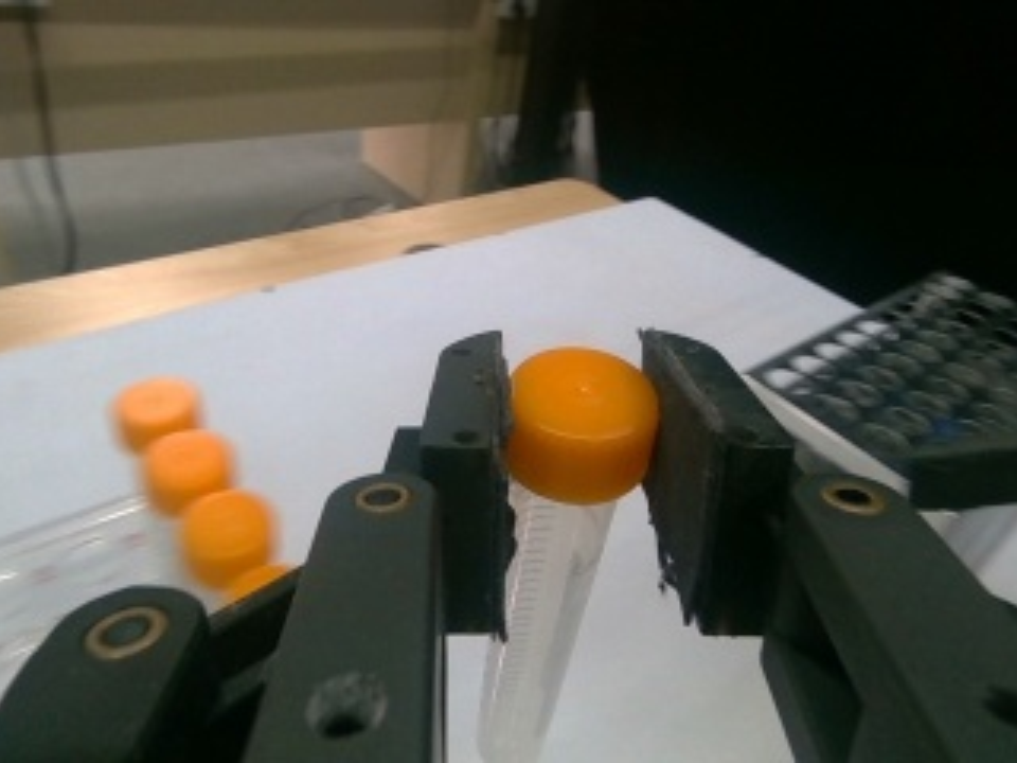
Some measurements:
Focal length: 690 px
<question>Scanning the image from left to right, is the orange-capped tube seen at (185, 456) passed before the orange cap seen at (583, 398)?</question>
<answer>yes</answer>
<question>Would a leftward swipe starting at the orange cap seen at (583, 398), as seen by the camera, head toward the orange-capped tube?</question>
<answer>yes</answer>
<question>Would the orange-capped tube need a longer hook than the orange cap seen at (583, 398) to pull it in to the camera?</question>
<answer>yes</answer>
